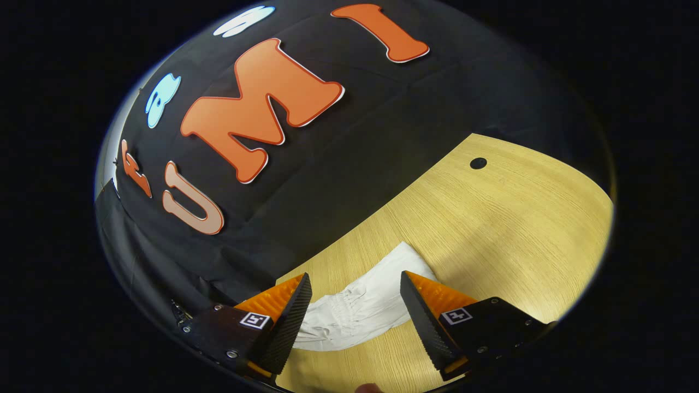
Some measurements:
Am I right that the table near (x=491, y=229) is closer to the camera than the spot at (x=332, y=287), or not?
yes
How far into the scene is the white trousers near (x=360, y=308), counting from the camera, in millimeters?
293 mm
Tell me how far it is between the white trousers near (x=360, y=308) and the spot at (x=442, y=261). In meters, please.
0.199 m
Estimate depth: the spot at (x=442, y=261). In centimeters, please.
29.9 cm
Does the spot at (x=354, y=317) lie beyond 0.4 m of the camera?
no
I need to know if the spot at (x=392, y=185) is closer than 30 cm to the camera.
no
